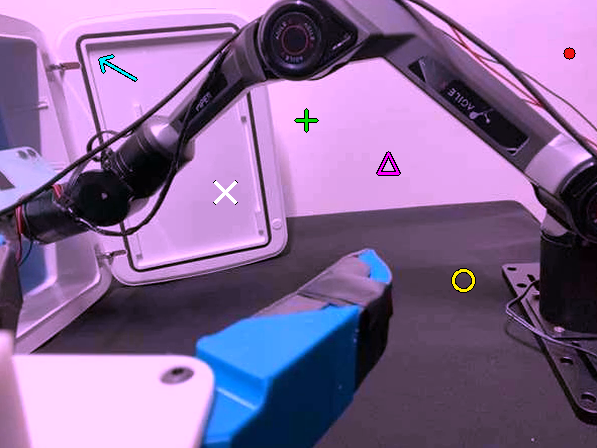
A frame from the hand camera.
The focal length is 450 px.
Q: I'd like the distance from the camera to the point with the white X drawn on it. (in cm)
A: Approximately 67.3 centimetres
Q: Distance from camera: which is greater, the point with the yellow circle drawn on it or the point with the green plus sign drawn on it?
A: The point with the green plus sign drawn on it
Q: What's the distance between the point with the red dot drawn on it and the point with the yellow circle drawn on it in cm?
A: Approximately 49.0 centimetres
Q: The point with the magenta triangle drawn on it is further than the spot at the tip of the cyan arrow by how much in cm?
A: Approximately 24.9 centimetres
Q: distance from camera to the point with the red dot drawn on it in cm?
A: Approximately 76.2 centimetres
